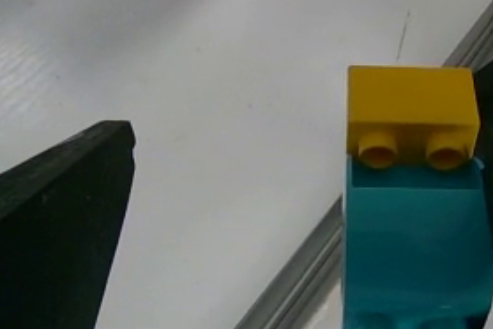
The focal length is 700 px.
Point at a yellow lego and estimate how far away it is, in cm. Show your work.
Position in the image: (412, 115)
Endpoints: (349, 117), (478, 119)
Apparent size = √((478 − 349)² + (119 − 117)²) = 129 px
Real size ≈ 3.1 cm
Depth = focal length × real size / apparent size = 700 × 3.1 / 129 = 16.8 cm
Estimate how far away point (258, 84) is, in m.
0.443
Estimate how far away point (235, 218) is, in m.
0.451
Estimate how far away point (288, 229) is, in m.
0.502
